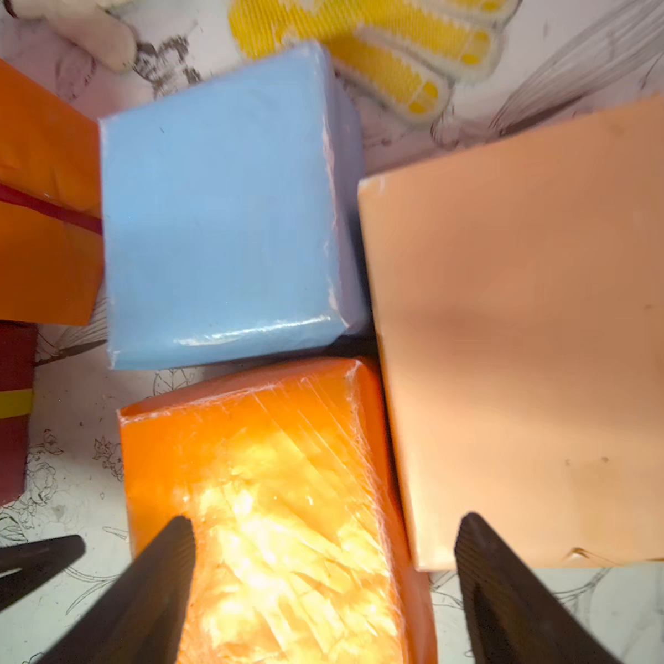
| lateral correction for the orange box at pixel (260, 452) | left by 29 millimetres |
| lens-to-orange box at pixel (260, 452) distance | 167 millimetres |
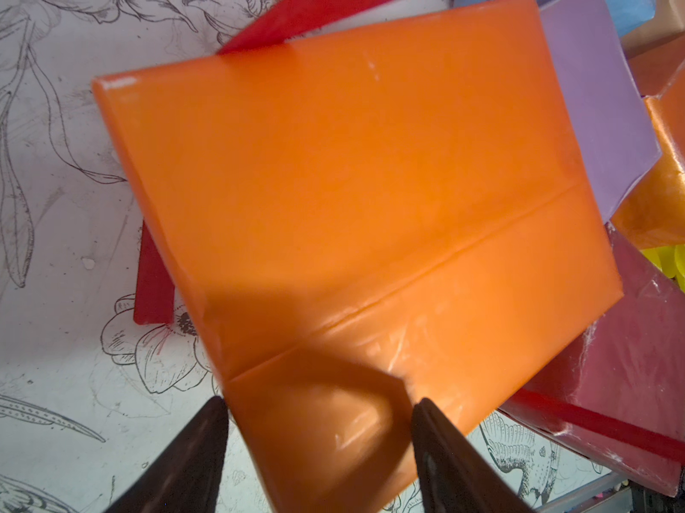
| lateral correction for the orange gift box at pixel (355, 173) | right by 11 millimetres |
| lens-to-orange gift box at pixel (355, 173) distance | 91 millimetres |
